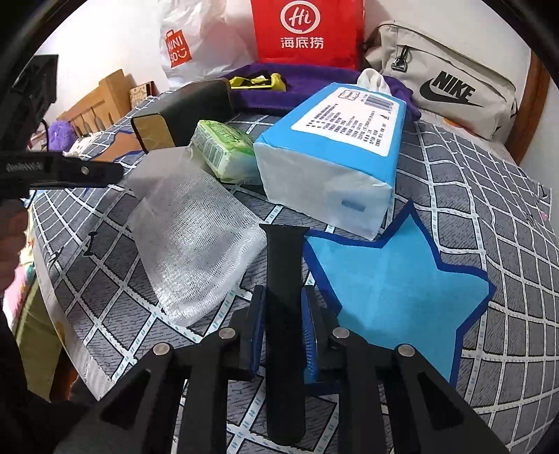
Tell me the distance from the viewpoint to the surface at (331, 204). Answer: 135 mm
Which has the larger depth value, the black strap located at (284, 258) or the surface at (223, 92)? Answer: the surface at (223, 92)
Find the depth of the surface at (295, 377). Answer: 93 mm
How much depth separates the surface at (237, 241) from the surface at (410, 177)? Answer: 35 mm
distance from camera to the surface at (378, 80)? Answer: 235 mm
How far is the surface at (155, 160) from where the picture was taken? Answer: 163 mm
